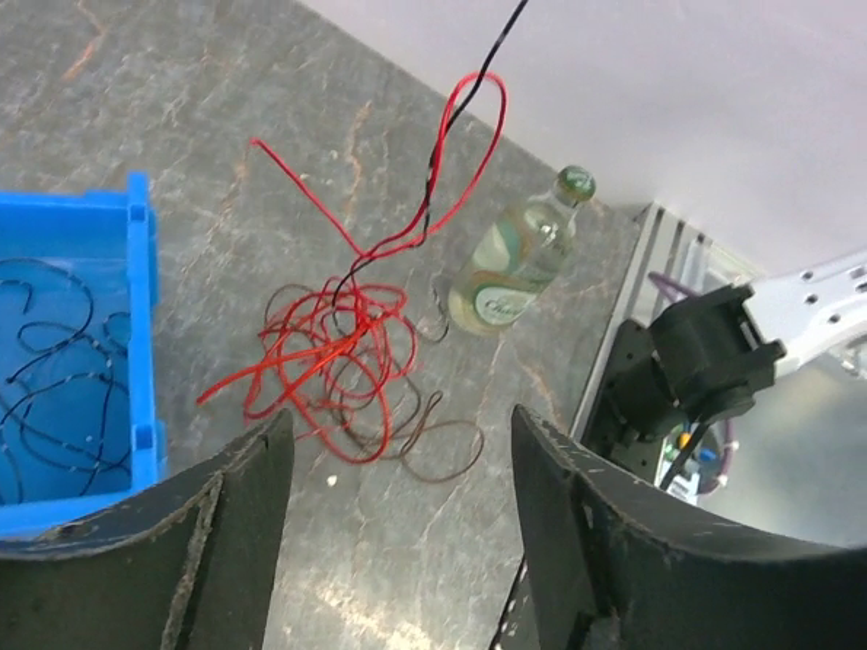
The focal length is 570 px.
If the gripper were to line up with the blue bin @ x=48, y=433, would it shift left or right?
That's left.
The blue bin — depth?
Maybe 35.0 centimetres.
